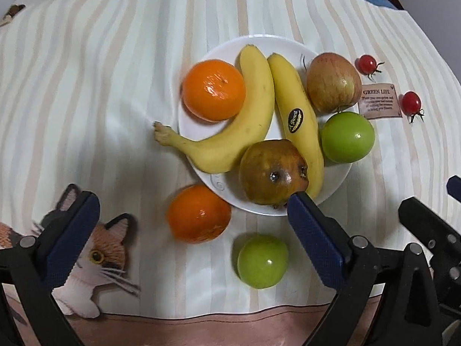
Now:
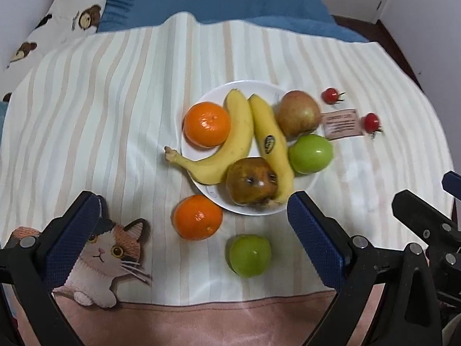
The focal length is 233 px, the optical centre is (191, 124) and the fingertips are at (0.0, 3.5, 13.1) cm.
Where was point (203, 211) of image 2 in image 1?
[206, 207]
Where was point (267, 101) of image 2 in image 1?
[291, 63]
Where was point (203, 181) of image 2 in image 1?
[207, 169]
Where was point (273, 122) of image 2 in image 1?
[300, 91]
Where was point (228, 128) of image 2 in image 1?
[242, 96]
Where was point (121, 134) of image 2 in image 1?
[100, 104]
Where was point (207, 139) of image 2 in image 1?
[214, 110]
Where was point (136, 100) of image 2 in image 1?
[120, 59]
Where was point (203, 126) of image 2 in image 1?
[210, 92]
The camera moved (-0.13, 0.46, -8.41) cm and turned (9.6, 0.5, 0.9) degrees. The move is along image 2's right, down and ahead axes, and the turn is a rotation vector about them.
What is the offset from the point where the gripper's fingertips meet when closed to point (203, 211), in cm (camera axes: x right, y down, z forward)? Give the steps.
In image 1: (206, 207)
Lens distortion: small
Corrected for the turn = (206, 207) rotated by (-9.6, -0.5, -0.9) degrees = (207, 254)
Disparity in y = 254 − 211 = 43 px
Pixels from centre = 254 − 124 = 130 px
Depth = (focal length × move down − pixels from centre × move ahead) ÷ disparity = (233 × 0.46 − 130 × (-8.41)) ÷ 43 = (107.18 − (-1093.3)) ÷ 43 = 1200.48 ÷ 43 = 27.9 cm
Right of the camera ≈ 1.5 cm
Down from the camera ≈ 10.9 cm
Offset = (right, down, depth) − fingertips = (1.5, 10.9, 27.9) − (0.0, 3.5, 13.1) = (1.5, 7.4, 14.8) cm
Between the fingers? no
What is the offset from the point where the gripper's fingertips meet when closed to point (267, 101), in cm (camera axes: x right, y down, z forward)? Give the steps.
In image 1: (291, 63)
Lens distortion: too large to triangulate
Depth ≈ 35.4 cm
Right of the camera ≈ 12.0 cm
Down from the camera ≈ -3.7 cm
Offset = (right, down, depth) − fingertips = (12.0, -3.7, 35.4) − (0.0, 3.5, 13.1) = (12.0, -7.2, 22.3) cm
Between the fingers? no
